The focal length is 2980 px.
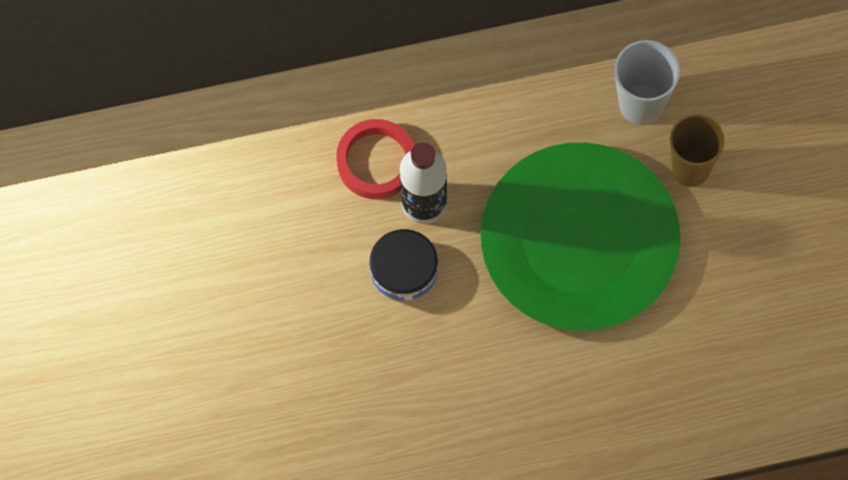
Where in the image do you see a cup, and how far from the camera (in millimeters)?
[695, 148], 3733 millimeters

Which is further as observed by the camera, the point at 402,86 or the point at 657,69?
the point at 402,86

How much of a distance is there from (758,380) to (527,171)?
1.278 ft

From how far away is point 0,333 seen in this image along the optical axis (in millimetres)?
3680

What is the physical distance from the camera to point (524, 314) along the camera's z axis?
368.2 cm

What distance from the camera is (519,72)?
4.52 meters

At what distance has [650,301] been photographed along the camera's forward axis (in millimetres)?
3670

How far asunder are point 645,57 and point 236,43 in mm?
875

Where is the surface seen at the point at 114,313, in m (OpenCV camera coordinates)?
(-0.384, 0.091, 3.687)

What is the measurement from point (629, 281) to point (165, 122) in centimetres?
106.4

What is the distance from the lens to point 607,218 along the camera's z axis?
3.72 metres

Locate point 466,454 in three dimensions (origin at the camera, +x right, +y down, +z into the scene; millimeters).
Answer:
(52, 261, 3624)

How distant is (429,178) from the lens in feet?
11.79

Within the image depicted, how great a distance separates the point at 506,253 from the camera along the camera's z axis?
12.129 feet

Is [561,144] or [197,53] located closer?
[561,144]

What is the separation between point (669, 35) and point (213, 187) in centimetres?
105.3

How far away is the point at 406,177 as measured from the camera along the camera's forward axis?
11.830 feet
